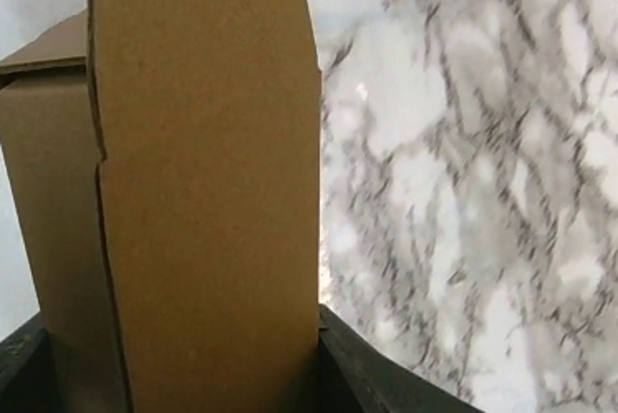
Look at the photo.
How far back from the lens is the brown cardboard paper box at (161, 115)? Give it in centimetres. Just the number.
8.5
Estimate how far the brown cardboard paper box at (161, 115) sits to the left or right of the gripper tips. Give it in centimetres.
left: 0.1
